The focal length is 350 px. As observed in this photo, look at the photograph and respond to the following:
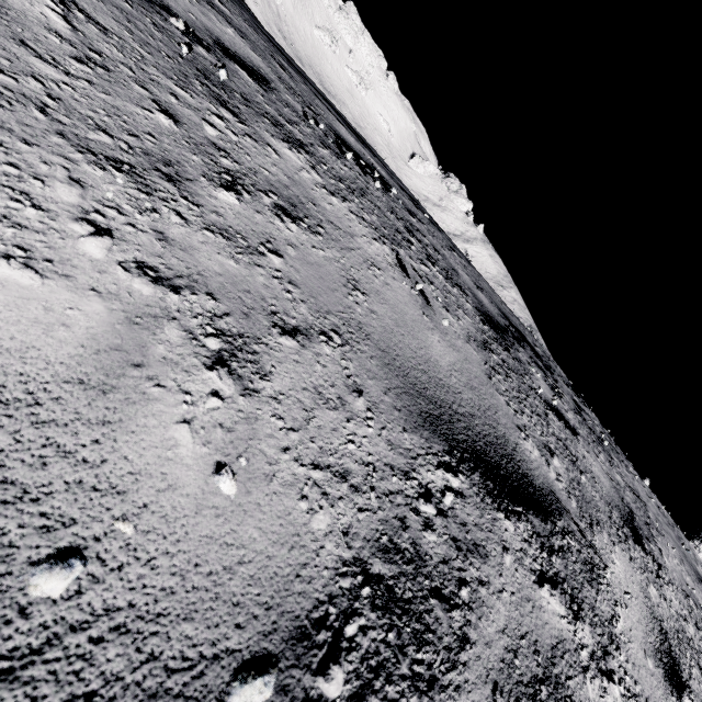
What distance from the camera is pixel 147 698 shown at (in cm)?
49

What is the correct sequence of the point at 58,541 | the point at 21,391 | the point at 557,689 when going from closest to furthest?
the point at 58,541
the point at 21,391
the point at 557,689

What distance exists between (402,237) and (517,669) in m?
2.50

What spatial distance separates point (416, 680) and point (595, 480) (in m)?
2.83

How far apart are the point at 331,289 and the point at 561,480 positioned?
5.92 feet

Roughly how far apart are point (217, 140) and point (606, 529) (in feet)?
10.00

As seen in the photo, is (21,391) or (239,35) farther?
(239,35)

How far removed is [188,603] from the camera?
1.90ft

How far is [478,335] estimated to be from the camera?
2783 mm

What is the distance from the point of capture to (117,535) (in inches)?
22.1

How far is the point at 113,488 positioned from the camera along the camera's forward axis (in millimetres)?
587

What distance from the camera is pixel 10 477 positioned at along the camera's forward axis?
51 centimetres

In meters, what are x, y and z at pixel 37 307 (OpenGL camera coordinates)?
(-0.58, 0.08, -0.64)

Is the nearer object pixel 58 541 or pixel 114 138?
pixel 58 541

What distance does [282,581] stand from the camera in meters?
0.70

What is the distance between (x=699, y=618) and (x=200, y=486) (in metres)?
4.55

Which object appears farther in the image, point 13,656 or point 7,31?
point 7,31

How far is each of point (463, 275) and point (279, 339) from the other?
11.8 feet

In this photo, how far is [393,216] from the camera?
298cm

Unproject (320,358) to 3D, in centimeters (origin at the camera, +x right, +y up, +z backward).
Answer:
(-10, -2, -112)

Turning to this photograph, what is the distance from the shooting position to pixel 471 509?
1.26 metres

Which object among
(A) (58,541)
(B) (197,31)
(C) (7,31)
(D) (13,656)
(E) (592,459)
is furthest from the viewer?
(E) (592,459)

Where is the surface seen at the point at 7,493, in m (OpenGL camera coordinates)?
(-0.49, -0.20, -0.50)
